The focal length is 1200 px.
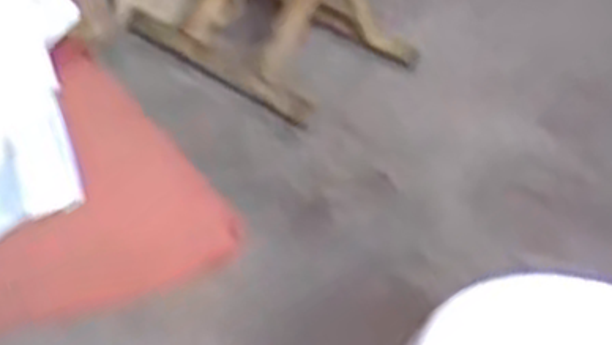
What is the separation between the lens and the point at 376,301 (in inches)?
48.94

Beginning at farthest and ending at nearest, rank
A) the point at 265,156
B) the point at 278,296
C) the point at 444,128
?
the point at 444,128 > the point at 265,156 > the point at 278,296

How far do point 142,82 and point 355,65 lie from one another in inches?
10.75

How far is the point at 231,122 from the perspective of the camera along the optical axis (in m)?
1.370

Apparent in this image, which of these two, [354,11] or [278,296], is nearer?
[278,296]

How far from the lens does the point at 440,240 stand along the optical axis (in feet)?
4.465

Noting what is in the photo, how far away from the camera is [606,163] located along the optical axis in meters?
1.437

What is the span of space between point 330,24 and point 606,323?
674 mm

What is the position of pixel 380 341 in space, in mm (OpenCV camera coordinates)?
(74, 168, 1225)

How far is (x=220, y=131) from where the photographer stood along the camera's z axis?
4.458 feet

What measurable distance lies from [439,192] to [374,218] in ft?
0.378

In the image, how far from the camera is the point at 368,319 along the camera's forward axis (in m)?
1.231

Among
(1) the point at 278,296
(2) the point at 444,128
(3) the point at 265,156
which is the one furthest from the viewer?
(2) the point at 444,128

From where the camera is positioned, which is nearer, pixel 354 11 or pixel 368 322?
pixel 368 322

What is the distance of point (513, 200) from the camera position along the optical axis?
1.365 metres

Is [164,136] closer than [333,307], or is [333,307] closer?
[333,307]

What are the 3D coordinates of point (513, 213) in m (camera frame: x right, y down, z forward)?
(0.226, 0.044, 1.355)

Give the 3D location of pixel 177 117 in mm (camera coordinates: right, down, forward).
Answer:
(-148, -63, 1380)

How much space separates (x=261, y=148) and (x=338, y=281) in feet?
0.608

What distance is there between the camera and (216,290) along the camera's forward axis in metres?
1.173

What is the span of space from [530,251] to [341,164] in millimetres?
225

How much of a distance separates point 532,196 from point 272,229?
0.305 m

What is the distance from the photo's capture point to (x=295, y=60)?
4.864ft
